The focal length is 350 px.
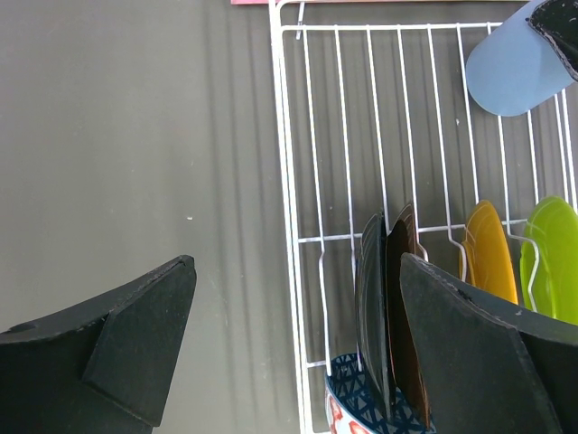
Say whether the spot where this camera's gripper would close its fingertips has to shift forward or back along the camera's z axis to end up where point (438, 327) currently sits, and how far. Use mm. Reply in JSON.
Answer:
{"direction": "back", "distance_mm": 43}

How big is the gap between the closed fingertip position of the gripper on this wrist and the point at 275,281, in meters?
0.180

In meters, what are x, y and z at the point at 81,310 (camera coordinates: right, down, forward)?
(-0.053, 0.023, 0.088)

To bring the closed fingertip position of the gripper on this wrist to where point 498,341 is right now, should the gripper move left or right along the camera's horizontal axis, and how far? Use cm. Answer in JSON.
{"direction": "right", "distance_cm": 4.3}

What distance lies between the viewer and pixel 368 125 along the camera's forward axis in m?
0.337

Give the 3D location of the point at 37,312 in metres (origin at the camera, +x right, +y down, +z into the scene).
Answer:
(-0.221, 0.082, 0.301)

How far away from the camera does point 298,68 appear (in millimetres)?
331

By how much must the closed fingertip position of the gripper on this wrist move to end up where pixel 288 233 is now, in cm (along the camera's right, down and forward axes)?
(-0.6, -0.4, 17.6)

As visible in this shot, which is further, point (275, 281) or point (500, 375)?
point (275, 281)

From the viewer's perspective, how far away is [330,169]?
1.087ft

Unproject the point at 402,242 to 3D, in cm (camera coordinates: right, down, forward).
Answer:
(6.6, 1.5, 21.5)

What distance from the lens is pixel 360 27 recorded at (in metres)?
0.336

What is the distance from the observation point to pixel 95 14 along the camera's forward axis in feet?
1.027

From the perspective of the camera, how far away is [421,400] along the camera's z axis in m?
0.198

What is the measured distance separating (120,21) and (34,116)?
0.113m

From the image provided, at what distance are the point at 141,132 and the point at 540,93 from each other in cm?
34.0

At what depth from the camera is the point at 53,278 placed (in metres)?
0.303

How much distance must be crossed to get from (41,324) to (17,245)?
28.7cm

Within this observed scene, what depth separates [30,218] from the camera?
303mm

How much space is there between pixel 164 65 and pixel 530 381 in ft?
1.130

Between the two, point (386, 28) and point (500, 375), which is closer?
point (500, 375)

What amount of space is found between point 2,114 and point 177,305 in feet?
0.980

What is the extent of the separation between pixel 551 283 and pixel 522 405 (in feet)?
0.750

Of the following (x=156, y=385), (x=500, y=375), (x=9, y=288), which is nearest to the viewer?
(x=500, y=375)

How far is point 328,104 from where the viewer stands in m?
0.333

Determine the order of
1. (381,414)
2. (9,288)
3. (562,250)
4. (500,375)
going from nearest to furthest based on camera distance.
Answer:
(500,375) → (381,414) → (562,250) → (9,288)

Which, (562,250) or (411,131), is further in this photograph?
(411,131)
